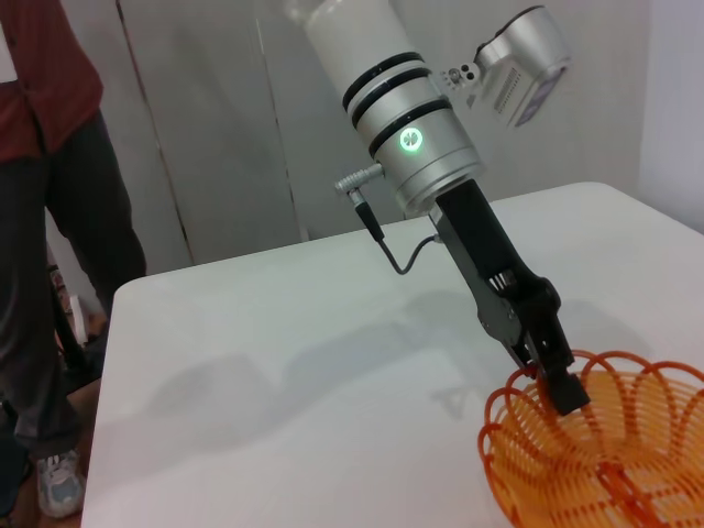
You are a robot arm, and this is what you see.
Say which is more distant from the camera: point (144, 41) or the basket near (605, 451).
Point (144, 41)
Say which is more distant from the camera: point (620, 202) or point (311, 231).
Point (311, 231)
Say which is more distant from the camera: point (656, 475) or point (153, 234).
Point (153, 234)
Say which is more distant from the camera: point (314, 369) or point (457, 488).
Point (314, 369)
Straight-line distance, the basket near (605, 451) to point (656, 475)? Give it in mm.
Approx. 31mm
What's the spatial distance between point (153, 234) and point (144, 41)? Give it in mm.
Approx. 586mm
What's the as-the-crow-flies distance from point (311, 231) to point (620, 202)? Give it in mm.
Approx. 1427mm
